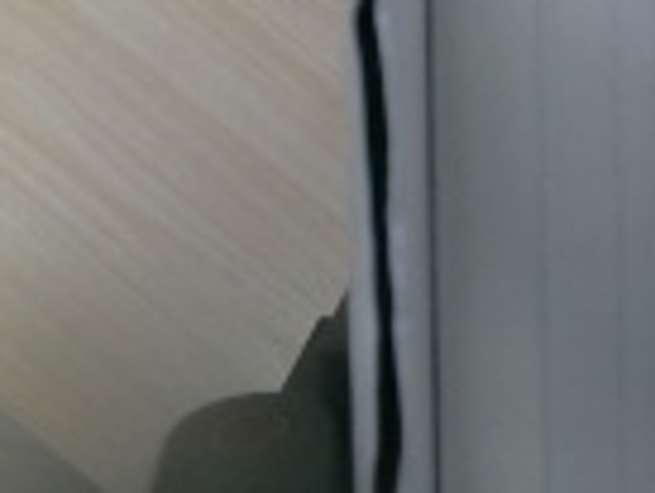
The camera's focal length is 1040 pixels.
further back: the spot at <207, 289> or the spot at <11, 447>: the spot at <11, 447>
range to the spot at <59, 50>: 0.32 meters
the spot at <64, 323> distance to camera: 0.33 meters
distance from the spot at <11, 447> to the spot at <102, 294>: 0.09 meters
depth of the spot at <102, 294>: 0.32 meters
distance from camera to the spot at <69, 193>: 0.32 meters
